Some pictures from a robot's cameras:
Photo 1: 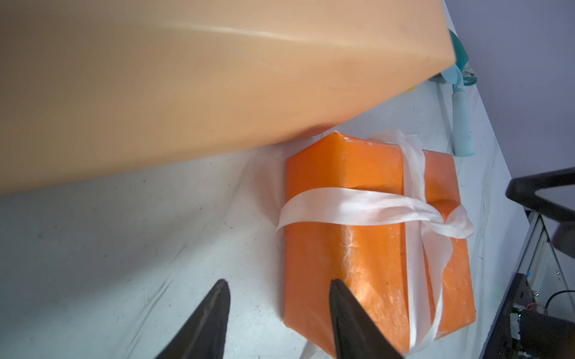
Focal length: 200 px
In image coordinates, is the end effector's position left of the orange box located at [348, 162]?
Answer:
yes
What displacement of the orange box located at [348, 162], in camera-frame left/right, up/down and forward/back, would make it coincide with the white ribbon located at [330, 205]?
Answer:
0.5 inches to the left, 1.0 inches down, 0.1 inches back
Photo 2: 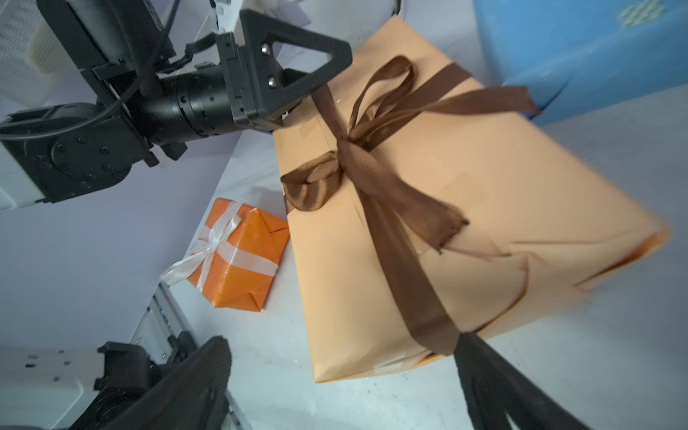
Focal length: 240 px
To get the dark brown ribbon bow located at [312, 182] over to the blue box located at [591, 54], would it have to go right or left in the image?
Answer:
right
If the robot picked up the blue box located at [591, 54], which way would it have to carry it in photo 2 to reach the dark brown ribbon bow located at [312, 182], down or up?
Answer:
down
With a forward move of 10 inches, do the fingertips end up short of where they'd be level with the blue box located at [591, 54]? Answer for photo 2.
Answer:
no
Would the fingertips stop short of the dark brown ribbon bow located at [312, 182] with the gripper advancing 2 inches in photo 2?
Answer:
yes
